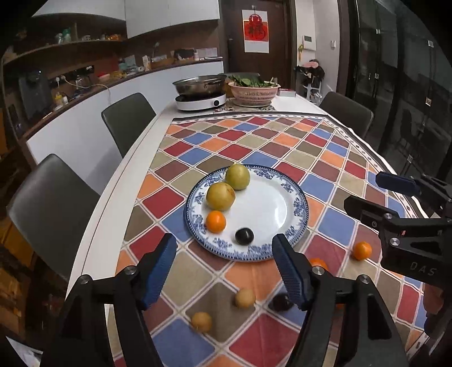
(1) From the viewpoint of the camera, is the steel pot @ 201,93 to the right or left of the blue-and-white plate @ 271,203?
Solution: left
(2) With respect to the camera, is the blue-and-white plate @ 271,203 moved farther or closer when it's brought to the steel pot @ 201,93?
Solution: farther
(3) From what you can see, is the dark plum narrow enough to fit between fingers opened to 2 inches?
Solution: yes
